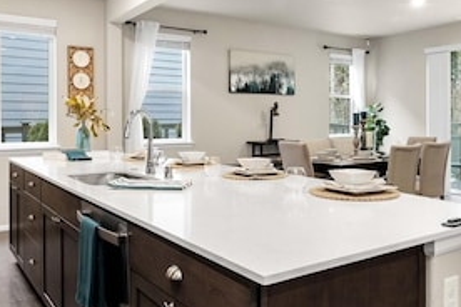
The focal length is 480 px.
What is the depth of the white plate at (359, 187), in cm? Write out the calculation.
Opposite edges: (324, 189), (392, 186)
True span ≈ 27.7 cm
Span in pixels = sqrt((392 - 324)^2 + (189 - 186)^2) = 68 px
Depth = focal length * true span / span in pixels = 480 * 27.7 / 68 = 195.5 cm
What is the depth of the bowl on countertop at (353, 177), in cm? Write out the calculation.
Opposite edges: (330, 176), (377, 176)
True span ≈ 19.4 cm
Span in pixels = 377 - 330 = 47 px
Depth = focal length * true span / span in pixels = 480 * 19.4 / 47 = 198.1 cm
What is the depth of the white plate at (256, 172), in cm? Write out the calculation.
Opposite edges: (232, 172), (279, 173)
True span ≈ 25.5 cm
Span in pixels = sqrt((279 - 232)^2 + (173 - 172)^2) = 47 px
Depth = focal length * true span / span in pixels = 480 * 25.5 / 47 = 260.4 cm
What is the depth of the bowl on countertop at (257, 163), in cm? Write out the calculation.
Opposite edges: (238, 164), (272, 163)
True span ≈ 18.7 cm
Span in pixels = sqrt((272 - 238)^2 + (164 - 163)^2) = 34 px
Depth = focal length * true span / span in pixels = 480 * 18.7 / 34 = 264.0 cm
